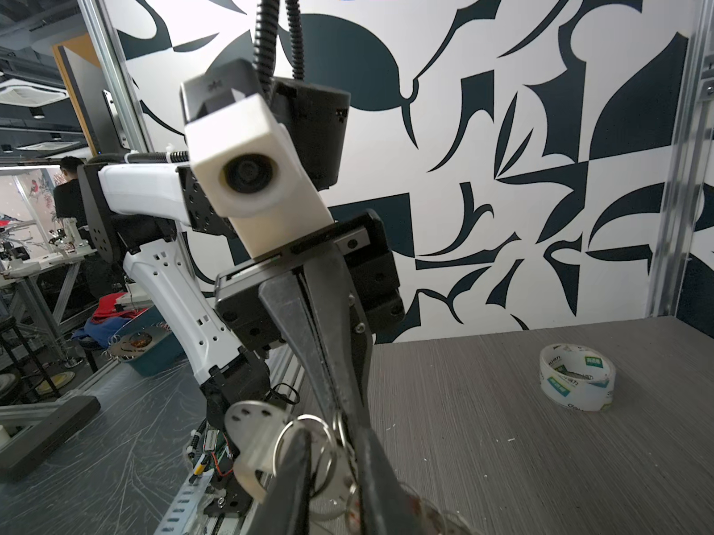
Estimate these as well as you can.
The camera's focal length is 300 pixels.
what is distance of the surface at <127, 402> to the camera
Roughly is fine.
60 cm, roughly.
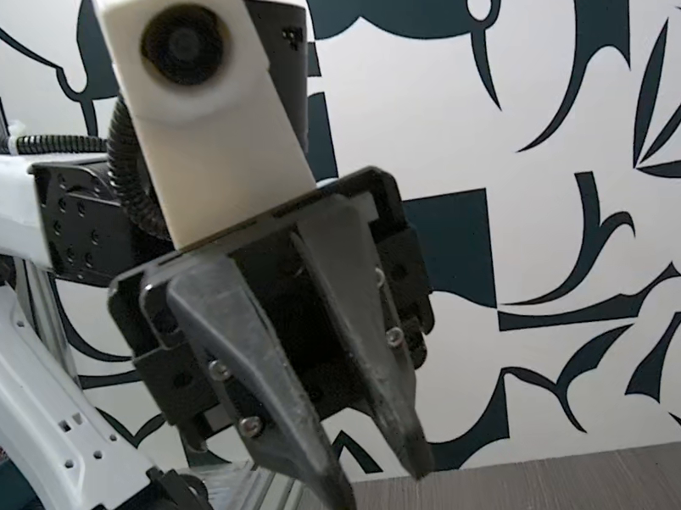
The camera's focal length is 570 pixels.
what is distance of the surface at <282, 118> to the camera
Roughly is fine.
19 cm, roughly.
